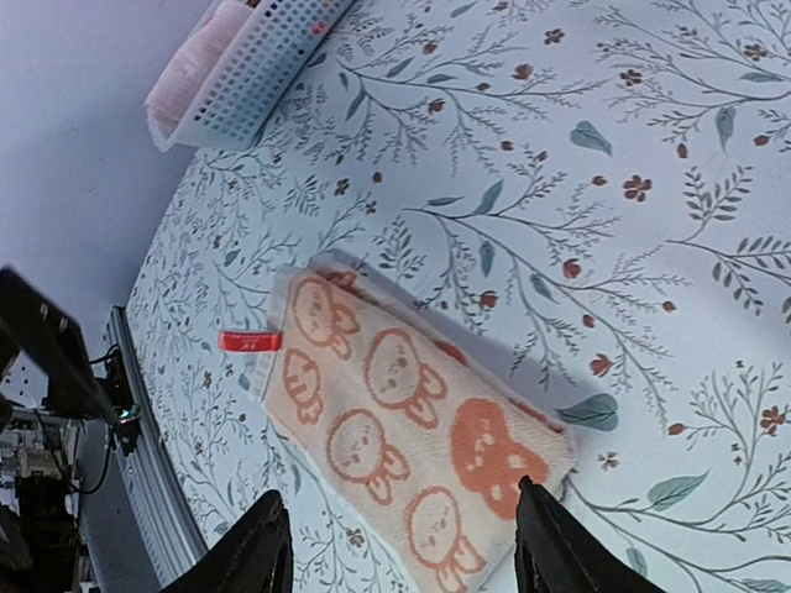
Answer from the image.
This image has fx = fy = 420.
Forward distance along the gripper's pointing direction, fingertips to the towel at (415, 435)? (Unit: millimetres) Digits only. 120
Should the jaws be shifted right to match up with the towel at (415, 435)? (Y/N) Y
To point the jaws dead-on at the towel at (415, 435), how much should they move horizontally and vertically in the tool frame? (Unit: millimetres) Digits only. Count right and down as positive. [10, 92]
